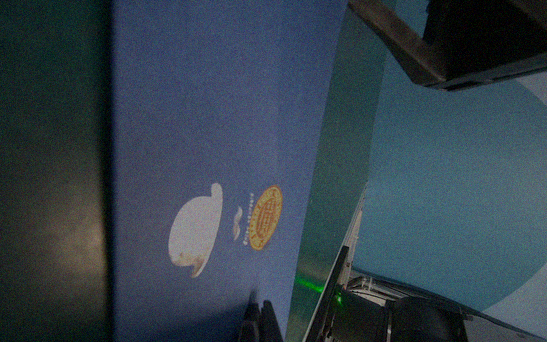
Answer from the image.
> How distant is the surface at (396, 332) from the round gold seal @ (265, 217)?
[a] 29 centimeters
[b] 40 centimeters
[a]
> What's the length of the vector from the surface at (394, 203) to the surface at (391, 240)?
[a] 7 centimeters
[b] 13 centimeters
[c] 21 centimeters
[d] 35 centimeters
[b]
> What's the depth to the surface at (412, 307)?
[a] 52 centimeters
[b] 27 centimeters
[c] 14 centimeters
[b]
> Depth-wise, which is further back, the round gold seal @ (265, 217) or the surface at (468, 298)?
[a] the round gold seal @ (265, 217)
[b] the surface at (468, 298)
[b]
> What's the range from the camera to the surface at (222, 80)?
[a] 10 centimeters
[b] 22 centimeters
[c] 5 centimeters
[c]
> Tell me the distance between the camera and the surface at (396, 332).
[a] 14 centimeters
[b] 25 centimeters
[b]
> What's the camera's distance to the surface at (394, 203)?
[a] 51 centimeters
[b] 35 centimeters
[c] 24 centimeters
[a]
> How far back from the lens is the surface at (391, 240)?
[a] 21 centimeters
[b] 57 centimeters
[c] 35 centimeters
[b]
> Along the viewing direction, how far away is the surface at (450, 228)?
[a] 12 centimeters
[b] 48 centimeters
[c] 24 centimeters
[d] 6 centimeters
[b]
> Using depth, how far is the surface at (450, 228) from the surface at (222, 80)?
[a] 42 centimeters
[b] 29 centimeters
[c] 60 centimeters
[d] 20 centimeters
[c]
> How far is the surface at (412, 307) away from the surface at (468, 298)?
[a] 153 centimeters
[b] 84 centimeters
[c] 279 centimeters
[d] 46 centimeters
[d]
